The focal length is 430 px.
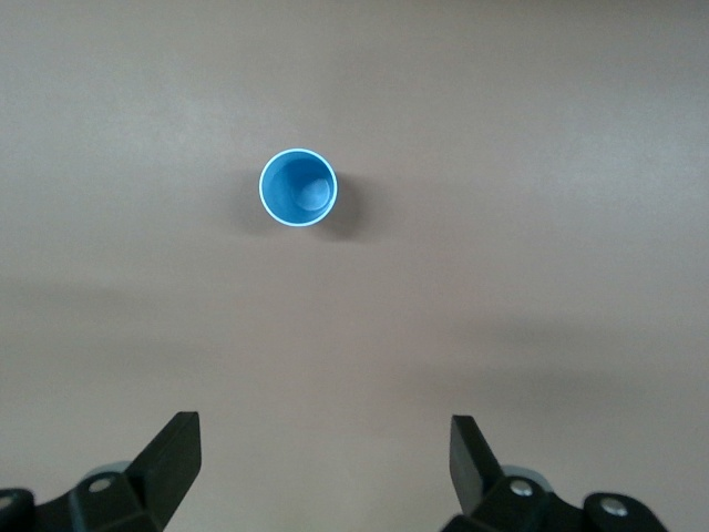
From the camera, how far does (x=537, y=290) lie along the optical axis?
21.61 inches

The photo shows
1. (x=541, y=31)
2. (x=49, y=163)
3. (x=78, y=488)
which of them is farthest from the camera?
(x=49, y=163)

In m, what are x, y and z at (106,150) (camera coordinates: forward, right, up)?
(0.537, -0.316, 0.148)

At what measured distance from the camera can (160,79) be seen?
1.716 ft

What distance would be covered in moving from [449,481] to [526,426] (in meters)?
0.131

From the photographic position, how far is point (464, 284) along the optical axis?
55.0 cm

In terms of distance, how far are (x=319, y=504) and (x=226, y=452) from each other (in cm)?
15.0

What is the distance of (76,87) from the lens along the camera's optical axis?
527mm

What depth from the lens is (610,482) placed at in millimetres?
583

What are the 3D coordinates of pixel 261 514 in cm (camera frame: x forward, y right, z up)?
(60.4, -13.5, -35.1)

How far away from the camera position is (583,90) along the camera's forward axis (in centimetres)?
51.3

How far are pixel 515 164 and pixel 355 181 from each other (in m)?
0.199

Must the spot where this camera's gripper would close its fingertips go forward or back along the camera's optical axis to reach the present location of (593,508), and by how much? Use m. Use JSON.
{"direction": "back", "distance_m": 0.068}

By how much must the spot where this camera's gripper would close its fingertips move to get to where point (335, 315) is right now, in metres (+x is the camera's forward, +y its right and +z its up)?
(0.396, -0.018, -0.002)

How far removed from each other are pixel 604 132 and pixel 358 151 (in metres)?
0.301

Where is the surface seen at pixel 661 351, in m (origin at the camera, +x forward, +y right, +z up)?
(0.556, 0.399, -0.110)

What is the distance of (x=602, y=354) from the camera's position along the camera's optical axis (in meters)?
0.558

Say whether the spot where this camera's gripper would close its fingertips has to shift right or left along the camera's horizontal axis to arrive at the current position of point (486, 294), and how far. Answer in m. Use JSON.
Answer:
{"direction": "right", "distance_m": 0.177}

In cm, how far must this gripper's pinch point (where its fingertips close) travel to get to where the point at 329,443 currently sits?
46.0

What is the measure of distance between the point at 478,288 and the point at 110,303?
0.483 m

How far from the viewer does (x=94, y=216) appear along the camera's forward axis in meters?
0.549

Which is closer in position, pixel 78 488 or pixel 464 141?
pixel 78 488

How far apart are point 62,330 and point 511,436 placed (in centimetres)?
62.2

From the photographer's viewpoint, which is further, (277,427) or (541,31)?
(277,427)

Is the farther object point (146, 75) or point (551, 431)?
point (551, 431)

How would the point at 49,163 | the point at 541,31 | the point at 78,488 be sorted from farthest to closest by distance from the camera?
the point at 49,163, the point at 541,31, the point at 78,488

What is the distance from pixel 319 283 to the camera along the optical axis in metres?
0.554
